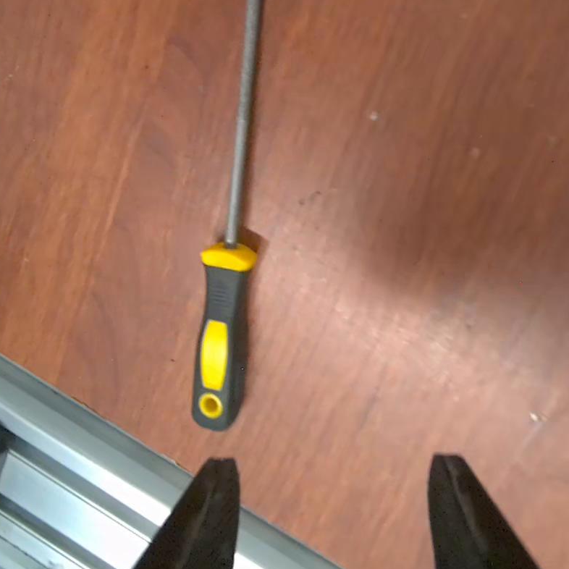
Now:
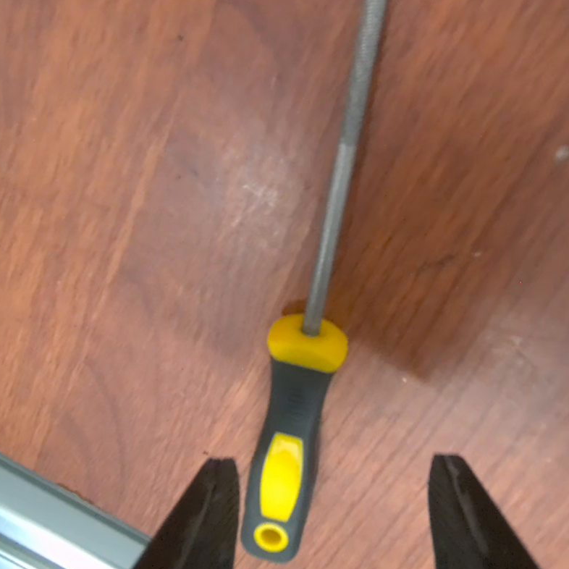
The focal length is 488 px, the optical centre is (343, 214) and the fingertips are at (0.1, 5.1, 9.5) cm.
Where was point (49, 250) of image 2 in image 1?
[69, 211]
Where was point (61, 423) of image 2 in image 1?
[74, 345]
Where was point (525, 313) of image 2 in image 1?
[369, 228]
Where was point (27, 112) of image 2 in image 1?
[59, 121]
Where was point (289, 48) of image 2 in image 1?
[208, 67]
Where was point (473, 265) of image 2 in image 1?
[332, 197]
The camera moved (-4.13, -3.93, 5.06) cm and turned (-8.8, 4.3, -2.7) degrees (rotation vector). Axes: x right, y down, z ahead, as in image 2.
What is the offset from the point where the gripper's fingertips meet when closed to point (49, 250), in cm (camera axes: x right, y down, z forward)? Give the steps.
Match in image 1: (69, 211)
Lens distortion: small
With the camera's turn undone = (69, 211) rotated by (8.8, -4.3, 2.7) degrees = (16, 119)
Disparity in y = 119 - 250 = -131 px
Pixels from centre = 119 - 214 = -95 px
Depth = (focal length * move down - pixels from centre * move ahead) / disparity = (488 * (-3.93) - (-95) * 5.06) / (-131) = (-1917.84 - (-480.7)) / (-131) = -1437.14 / (-131) = 11.0 cm
Right of the camera = (x - centre x) * depth / focal length = (49 - 343) * 11.0 / 488 = -6.6 cm
Down from the camera = (y - centre y) * depth / focal length = (250 - 214) * 11.0 / 488 = 0.8 cm
From the fingertips = (right, down, depth) - fingertips = (-6.6, 0.8, 11.0) - (0.1, 5.1, 9.5) = (-6.7, -4.3, 1.5) cm
Between the fingers? no
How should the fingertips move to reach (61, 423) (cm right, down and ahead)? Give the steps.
Match in image 1: (74, 345)
Lens distortion: small
With the camera's turn undone = (74, 345) rotated by (8.8, -4.3, 2.7) degrees = (28, 258)
Disparity in y = 258 - 423 = -165 px
Pixels from centre = 258 - 214 = 44 px
Depth = (focal length * move down - pixels from centre * move ahead) / disparity = (488 * (-3.93) - 44 * 5.06) / (-165) = (-1917.84 - 222.64) / (-165) = -2140.48 / (-165) = 13.0 cm
Right of the camera: about -7.5 cm
Down from the camera: about 5.2 cm
From the fingertips = (right, down, depth) - fingertips = (-7.5, 5.2, 13.0) - (0.1, 5.1, 9.5) = (-7.6, 0.1, 3.5) cm
Between the fingers? no
